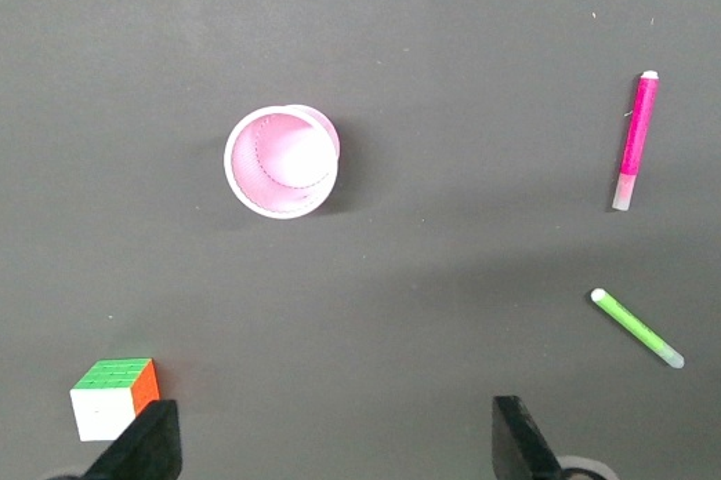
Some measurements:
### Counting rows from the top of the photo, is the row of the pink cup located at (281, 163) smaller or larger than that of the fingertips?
smaller

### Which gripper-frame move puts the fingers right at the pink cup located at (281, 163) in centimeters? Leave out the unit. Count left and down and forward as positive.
7.9, -9.6, 36.7

